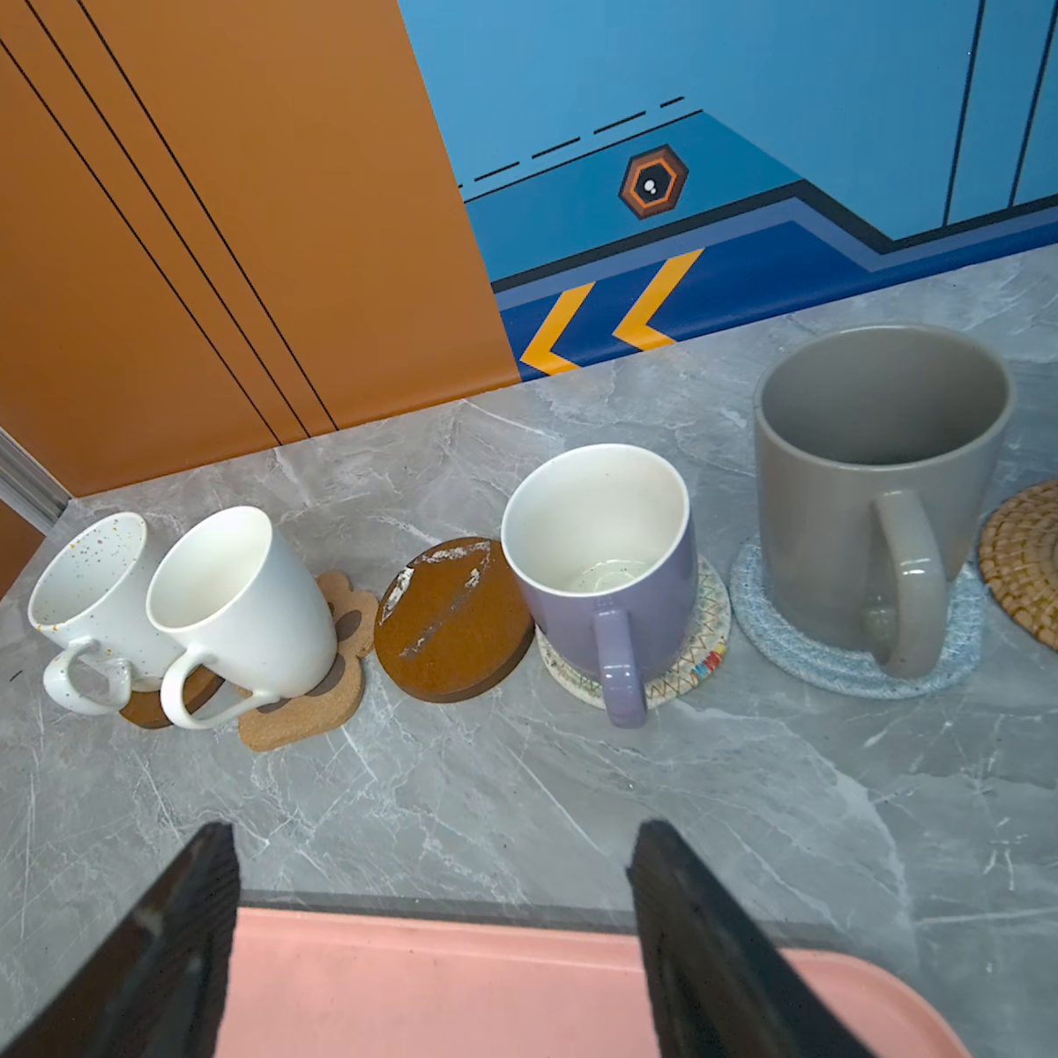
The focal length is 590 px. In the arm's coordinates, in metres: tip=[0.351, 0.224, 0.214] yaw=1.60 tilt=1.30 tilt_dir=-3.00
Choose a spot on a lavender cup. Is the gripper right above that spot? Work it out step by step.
Lavender cup: pixel (611, 560)
Going straight down, the gripper lands at: (645, 1033)
Gap right in the image ≈ 0.034 m (measured in the arm's xy plane; from this camera angle, the point appears left of the landing spot)
Gap up in the image ≈ 0.197 m
Image right, in the arm's axes = (cos(yaw), sin(yaw)) = (cos(1.60), sin(1.60)) = (-0.029, 1.000)
Image up, in the arm's axes = (-sin(yaw), cos(yaw)) = (-1.000, -0.029)
Move = gap right × image right + gap up × image up = 0.034 × (-0.029, 1.000) + 0.197 × (-1.000, -0.029) = (-0.198, 0.028) m
New position = tip + move = (0.351, 0.224) + (-0.198, 0.028) = (0.153, 0.252) m
Distance to move = √((-0.198)² + 0.028²) = 0.200 m
Lined up (within 0.02 m)? 0.200 ≥ 0.02, so no
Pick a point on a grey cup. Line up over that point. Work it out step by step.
Grey cup: pixel (872, 487)
Going straight down, the gripper lands at: (645, 1033)
Gap right in the image ≈ 0.128 m
Gap up in the image ≈ 0.119 m
Image right, in the arm's axes = (cos(yaw), sin(yaw)) = (cos(1.60), sin(1.60)) = (-0.029, 1.000)
Image up, in the arm's axes = (-sin(yaw), cos(yaw)) = (-1.000, -0.029)
Move = gap right × image right + gap up × image up = 0.128 × (-0.029, 1.000) + 0.119 × (-1.000, -0.029) = (-0.123, 0.125) m
New position = tip + move = (0.351, 0.224) + (-0.123, 0.125) = (0.228, 0.349) m
Distance to move = √((-0.123)² + 0.125²) = 0.175 m
Lined up already (within 0.02 m)? 0.175 ≥ 0.02, so no
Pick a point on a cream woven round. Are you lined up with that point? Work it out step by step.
Cream woven round: pixel (703, 642)
Going straight down, the gripper lands at: (645, 1033)
Gap right in the image ≈ 0.067 m
Gap up in the image ≈ 0.144 m
Image right, in the arm's axes = (cos(yaw), sin(yaw)) = (cos(1.60), sin(1.60)) = (-0.029, 1.000)
Image up, in the arm's axes = (-sin(yaw), cos(yaw)) = (-1.000, -0.029)
Move = gap right × image right + gap up × image up = 0.067 × (-0.029, 1.000) + 0.144 × (-1.000, -0.029) = (-0.146, 0.063) m
New position = tip + move = (0.351, 0.224) + (-0.146, 0.063) = (0.205, 0.287) m
Distance to move = √((-0.146)² + 0.063²) = 0.159 m
Lined up (within 0.02 m)? 0.159 ≥ 0.02, so no
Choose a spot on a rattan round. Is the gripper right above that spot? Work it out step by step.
Rattan round: pixel (1046, 604)
Going straight down, the gripper lands at: (645, 1033)
Gap right in the image ≈ 0.207 m
Gap up in the image ≈ 0.125 m
Image right, in the arm's axes = (cos(yaw), sin(yaw)) = (cos(1.60), sin(1.60)) = (-0.029, 1.000)
Image up, in the arm's axes = (-sin(yaw), cos(yaw)) = (-1.000, -0.029)
Move = gap right × image right + gap up × image up = 0.207 × (-0.029, 1.000) + 0.125 × (-1.000, -0.029) = (-0.131, 0.203) m
New position = tip + move = (0.351, 0.224) + (-0.131, 0.203) = (0.220, 0.427) m
Distance to move = √((-0.131)² + 0.203²) = 0.242 m
Lined up (within 0.02 m)? 0.242 ≥ 0.02, so no
